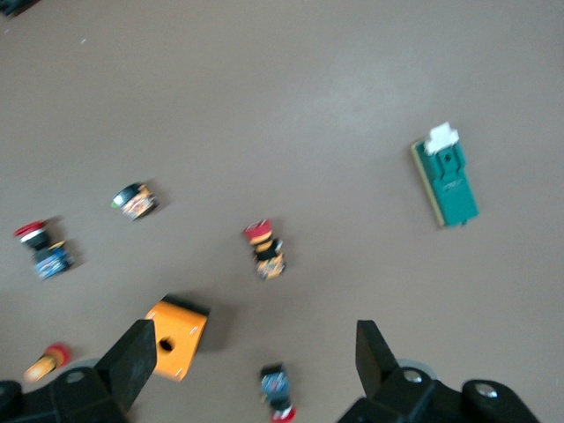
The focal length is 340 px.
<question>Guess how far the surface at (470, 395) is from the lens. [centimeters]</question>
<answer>9.6 centimetres</answer>
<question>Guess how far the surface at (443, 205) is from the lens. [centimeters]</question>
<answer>44.5 centimetres</answer>
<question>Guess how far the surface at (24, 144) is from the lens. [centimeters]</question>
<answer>47.9 centimetres</answer>
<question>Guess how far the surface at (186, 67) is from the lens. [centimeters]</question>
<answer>45.8 centimetres</answer>
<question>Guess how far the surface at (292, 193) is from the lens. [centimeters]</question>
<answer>47.6 centimetres</answer>
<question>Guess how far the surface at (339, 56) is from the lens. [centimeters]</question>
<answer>45.0 centimetres</answer>
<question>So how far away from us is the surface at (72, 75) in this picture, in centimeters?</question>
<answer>46.4 centimetres</answer>
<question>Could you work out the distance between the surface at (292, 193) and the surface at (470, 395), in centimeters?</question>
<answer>39.1 centimetres</answer>
